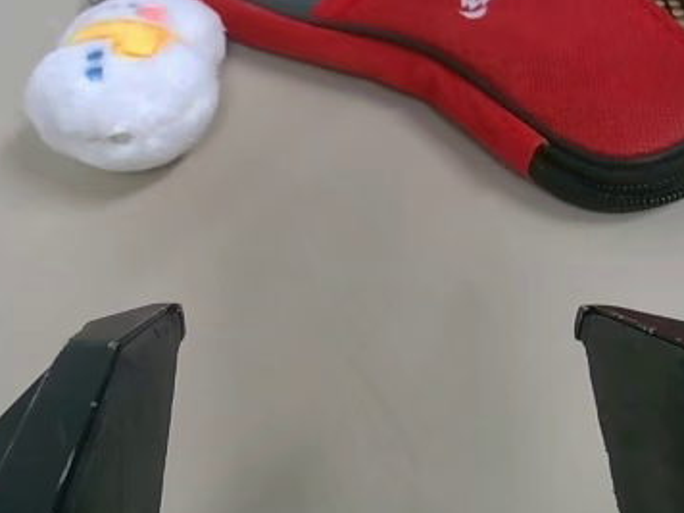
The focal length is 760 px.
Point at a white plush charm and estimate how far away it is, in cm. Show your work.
Position in the image: (122, 98)
Edge pixels: (37, 68), (218, 91)
Size in pixels = √((218 - 37)² + (91 - 68)²) = 182 px
Actual size ≈ 5.0 cm
Distance from the camera = focal length · actual size / size in pixels = 760 · 5.0 / 182 = 20.9 cm
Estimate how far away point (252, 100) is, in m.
0.24
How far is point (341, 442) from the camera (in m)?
0.17
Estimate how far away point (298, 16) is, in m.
0.24
